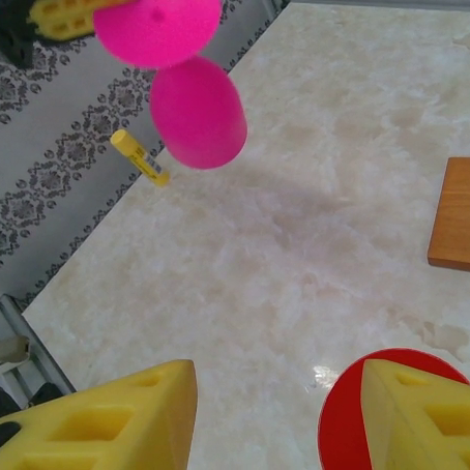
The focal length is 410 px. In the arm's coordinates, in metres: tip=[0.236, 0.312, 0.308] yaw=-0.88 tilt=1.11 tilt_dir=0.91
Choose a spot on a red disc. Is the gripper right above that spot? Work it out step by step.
Red disc: pixel (342, 438)
Going straight down, the gripper lands: below the picture
Gap right in the picture ≈ -0.023 m
Gap up in the picture ≈ 0.005 m
Picture right, in the arm's axes = (cos(yaw), sin(yaw)) = (cos(-0.88), sin(-0.88)) = (0.637, -0.771)
Picture up, in the arm's axes = (-sin(yaw), cos(yaw)) = (0.771, 0.637)
Move = gap right × picture right + gap up × picture up = -0.023 × (0.637, -0.771) + 0.005 × (0.771, 0.637) = (-0.011, 0.021) m
Target = tip + move = (0.236, 0.312) + (-0.011, 0.021) = (0.225, 0.333) m
Length of the move = √((-0.011)² + 0.021²) = 0.024 m
Lined up (within 0.02 m)? 0.024 ≥ 0.02, so no
